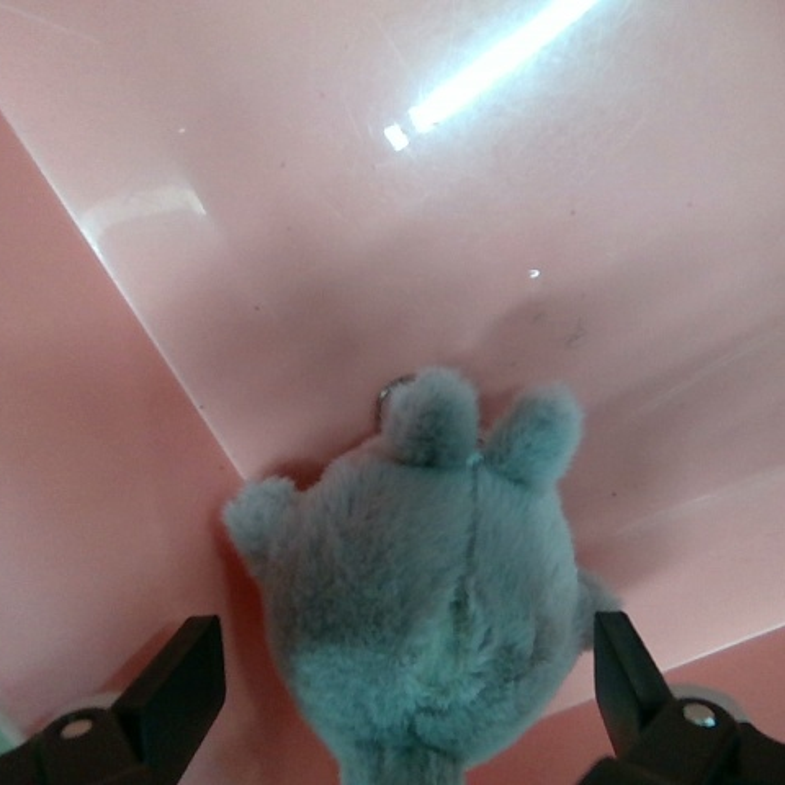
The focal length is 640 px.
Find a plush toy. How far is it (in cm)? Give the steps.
Pixel: (430, 601)
Edges: (281, 673), (559, 506)
Size in the image = √((559 - 281)² + (673 - 506)²) = 324 px
Real size ≈ 8.2 cm
Depth = focal length · real size / size in the image = 640 · 8.2 / 324 = 16.2 cm
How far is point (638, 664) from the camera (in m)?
0.122
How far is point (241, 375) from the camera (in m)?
0.194
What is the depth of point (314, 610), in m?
0.152
